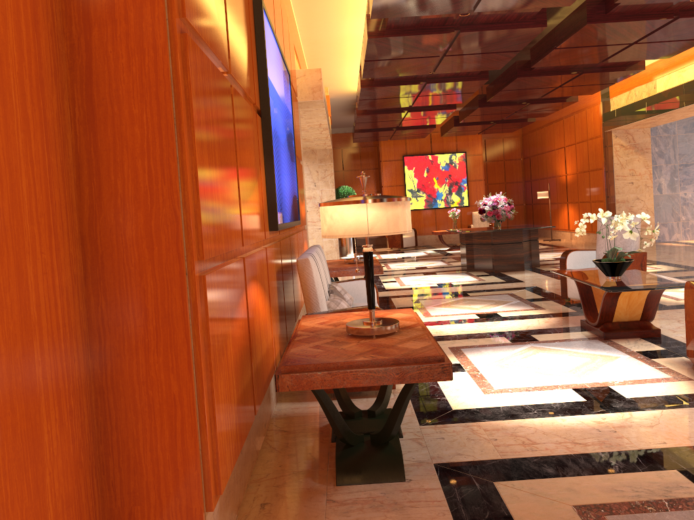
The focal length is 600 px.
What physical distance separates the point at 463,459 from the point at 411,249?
1482cm

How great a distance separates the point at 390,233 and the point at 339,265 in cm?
418

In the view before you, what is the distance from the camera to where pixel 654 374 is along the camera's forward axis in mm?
4006

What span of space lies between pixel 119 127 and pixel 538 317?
206 inches

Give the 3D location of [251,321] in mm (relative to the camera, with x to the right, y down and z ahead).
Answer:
(-456, 412, 2878)

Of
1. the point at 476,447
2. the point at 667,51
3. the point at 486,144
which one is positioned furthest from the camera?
the point at 486,144

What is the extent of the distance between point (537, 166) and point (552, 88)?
28.4 feet

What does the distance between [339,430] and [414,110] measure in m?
10.9

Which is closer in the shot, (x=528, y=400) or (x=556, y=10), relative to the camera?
(x=528, y=400)

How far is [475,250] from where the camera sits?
10.8m

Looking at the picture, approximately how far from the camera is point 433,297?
804 cm

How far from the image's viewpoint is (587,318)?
214 inches

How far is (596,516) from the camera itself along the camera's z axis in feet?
7.48

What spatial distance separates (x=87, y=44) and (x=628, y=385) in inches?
141

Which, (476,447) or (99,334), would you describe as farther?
(476,447)

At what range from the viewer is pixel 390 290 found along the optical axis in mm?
8987

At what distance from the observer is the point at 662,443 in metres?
2.91

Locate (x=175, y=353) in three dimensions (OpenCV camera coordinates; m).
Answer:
(-0.55, 0.38, 1.94)

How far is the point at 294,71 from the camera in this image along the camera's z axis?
722 cm

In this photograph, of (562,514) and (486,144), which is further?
(486,144)

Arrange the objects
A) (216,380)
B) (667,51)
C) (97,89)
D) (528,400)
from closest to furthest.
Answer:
(97,89) → (216,380) → (528,400) → (667,51)

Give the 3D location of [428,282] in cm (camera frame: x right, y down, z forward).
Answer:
(131, 75, 965)

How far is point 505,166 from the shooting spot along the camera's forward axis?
2111cm
